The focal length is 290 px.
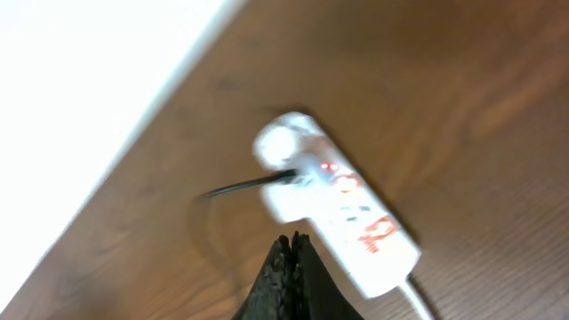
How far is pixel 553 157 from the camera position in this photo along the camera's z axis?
241 millimetres

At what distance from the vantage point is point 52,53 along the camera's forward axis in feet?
1.135

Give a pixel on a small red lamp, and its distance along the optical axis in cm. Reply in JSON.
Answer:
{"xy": [325, 166], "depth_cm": 30.4}

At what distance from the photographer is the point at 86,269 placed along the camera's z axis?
0.576 metres

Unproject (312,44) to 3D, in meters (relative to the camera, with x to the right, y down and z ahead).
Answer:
(0.039, -0.145, 0.363)

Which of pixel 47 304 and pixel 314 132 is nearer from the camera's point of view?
pixel 314 132

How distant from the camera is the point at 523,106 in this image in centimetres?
25.4

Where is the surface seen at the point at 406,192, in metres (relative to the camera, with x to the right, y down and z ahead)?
(0.128, 0.035, 0.295)

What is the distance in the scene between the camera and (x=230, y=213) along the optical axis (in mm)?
405

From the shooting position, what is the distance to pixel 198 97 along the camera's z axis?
0.455 metres

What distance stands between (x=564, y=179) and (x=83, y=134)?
23.79 inches

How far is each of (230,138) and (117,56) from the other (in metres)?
0.190

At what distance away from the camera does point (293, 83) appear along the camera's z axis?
1.219ft

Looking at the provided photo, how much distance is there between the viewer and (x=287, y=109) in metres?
0.373

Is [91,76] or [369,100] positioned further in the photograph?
[91,76]

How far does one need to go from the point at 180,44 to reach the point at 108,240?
0.392 m

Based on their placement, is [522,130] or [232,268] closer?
[522,130]

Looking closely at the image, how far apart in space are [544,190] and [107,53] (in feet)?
1.659
